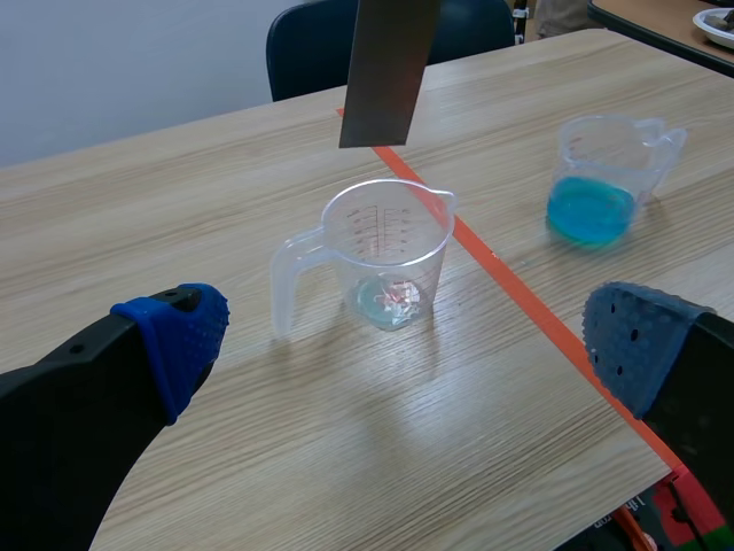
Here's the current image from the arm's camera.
Estimate the actual length of the blue-liquid cup. [meters] Digits only.
0.116
Could you estimate how far the strip at [513, 286] is from the camera in meters? Digits only.
0.387
